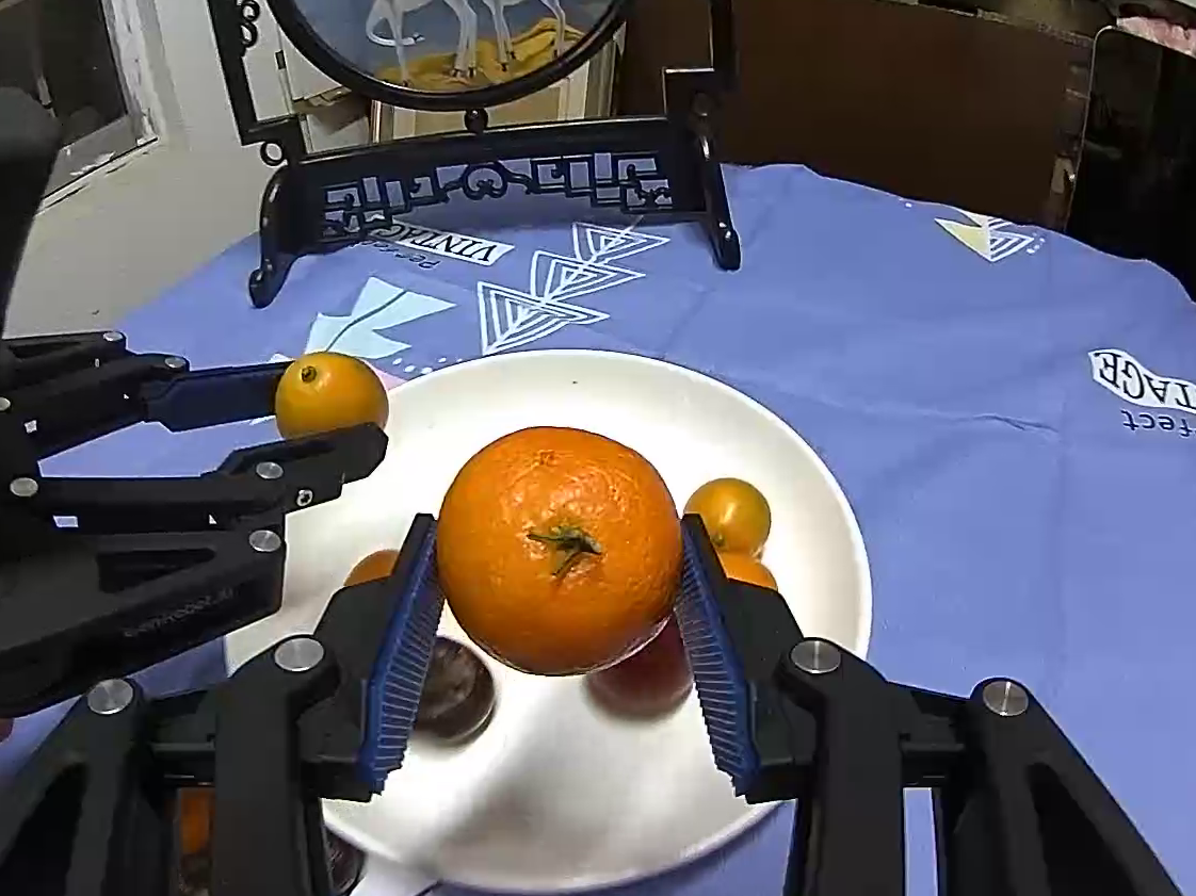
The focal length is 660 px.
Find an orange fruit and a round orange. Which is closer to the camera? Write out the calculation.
Orange fruit: pixel (559, 526), depth ≈ 10.2 cm
Round orange: pixel (730, 507), depth ≈ 24.3 cm
Comparison: 10.2 < 24.3
Closer: orange fruit
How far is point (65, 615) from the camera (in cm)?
8.2
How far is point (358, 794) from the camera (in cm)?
6.1
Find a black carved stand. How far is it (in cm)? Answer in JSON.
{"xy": [642, 166], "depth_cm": 51.1}
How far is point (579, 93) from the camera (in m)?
1.202
